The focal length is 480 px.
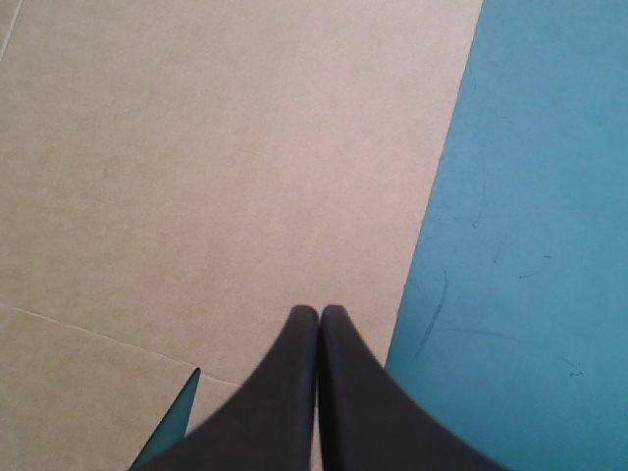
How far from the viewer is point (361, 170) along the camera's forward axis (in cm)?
28.4

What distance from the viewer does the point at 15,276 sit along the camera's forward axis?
0.289 m

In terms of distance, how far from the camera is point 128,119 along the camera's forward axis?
29.8 cm

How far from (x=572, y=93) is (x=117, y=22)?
0.912 ft

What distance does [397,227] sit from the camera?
0.913 ft

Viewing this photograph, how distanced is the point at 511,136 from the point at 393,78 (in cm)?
7.6

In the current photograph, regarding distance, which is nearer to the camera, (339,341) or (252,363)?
(339,341)

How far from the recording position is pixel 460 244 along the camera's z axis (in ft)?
0.903

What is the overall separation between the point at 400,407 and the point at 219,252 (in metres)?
0.218

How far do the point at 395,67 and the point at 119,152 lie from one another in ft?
0.572

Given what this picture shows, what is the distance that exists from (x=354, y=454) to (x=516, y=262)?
0.236 metres

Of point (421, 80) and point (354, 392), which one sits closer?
point (354, 392)

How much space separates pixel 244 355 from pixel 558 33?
0.854 feet

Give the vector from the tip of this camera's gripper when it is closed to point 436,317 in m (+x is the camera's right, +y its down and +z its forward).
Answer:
(0.068, 0.026, 0.149)

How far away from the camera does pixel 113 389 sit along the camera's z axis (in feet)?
0.906

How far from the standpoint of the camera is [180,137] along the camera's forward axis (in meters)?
0.294

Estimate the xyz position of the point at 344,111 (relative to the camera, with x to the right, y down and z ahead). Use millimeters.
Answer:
(19, -60, 289)

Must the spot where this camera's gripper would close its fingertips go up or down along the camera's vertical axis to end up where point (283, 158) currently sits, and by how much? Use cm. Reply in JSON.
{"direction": "up", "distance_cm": 6.4}

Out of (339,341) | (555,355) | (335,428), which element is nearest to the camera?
(335,428)

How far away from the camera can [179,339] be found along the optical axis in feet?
0.911

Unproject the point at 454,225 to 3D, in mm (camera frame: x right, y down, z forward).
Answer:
(81, 7, 277)

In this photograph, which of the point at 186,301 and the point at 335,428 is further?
the point at 186,301

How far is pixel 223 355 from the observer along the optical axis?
0.902 ft

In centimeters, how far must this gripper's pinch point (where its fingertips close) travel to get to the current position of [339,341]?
2.6

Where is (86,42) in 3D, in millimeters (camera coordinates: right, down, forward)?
(-141, -107, 307)

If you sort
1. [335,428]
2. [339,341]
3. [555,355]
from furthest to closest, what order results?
[555,355], [339,341], [335,428]

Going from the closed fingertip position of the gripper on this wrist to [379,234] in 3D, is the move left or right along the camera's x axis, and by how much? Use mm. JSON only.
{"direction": "right", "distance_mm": 37}
